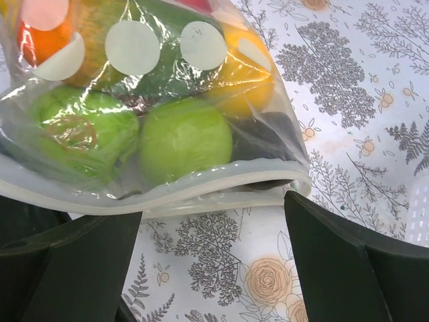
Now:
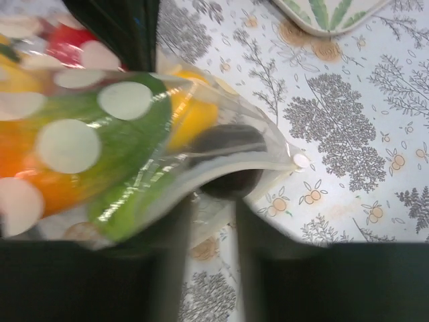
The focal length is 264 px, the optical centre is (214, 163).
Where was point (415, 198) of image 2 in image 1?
[404, 133]
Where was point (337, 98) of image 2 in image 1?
[326, 44]
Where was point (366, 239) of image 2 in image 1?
[359, 171]
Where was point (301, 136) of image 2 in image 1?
[294, 79]
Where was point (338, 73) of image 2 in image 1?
[326, 21]
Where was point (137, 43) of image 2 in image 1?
out of view
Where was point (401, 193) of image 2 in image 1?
[391, 128]
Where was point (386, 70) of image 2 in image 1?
[372, 17]
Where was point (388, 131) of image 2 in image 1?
[376, 72]
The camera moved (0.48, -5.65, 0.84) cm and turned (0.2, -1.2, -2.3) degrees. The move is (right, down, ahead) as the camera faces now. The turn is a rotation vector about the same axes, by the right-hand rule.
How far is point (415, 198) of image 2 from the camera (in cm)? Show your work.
In image 1: (404, 133)
Lens distortion: small
With the camera's turn undone = (404, 133) rotated by (-0.2, 1.2, 2.3) degrees = (414, 141)
Parallax in y = 141 - 198 = -57 px
Pixels from centre = 141 - 163 = -22 px
Depth = (focal length * move down - pixels from centre * move ahead) / parallax = (264 * (-5.65) - (-22) * 0.84) / (-57) = (-1491.6 - (-18.48)) / (-57) = -1473.12 / (-57) = 25.8 cm
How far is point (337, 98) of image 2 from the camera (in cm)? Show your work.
In image 1: (326, 44)
Lens distortion: small
With the camera's turn undone = (326, 44) rotated by (-0.2, 1.2, 2.3) degrees = (337, 49)
Parallax in y = 49 - 98 = -49 px
Pixels from centre = 49 - 163 = -114 px
Depth = (focal length * move down - pixels from centre * move ahead) / parallax = (264 * (-5.65) - (-114) * 0.84) / (-49) = (-1491.6 - (-95.76)) / (-49) = -1395.84 / (-49) = 28.5 cm
